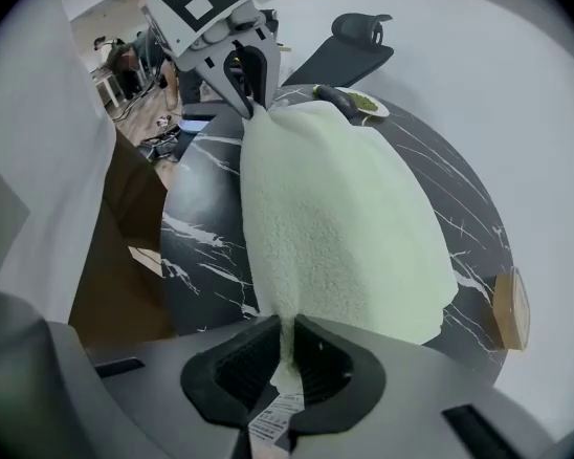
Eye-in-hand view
Tell me which of pixel (204, 321) and pixel (337, 139) is more distant from the lens.
=> pixel (337, 139)
Which is nearer in depth, pixel (329, 258) or pixel (287, 99)?
=> pixel (329, 258)
how far away is pixel (368, 249) from pixel (428, 218)
=> 4.9 inches
please estimate depth for pixel (268, 132)
=> 6.6 inches
How far from the camera would you say pixel (368, 249) is?
=> 5.3 inches
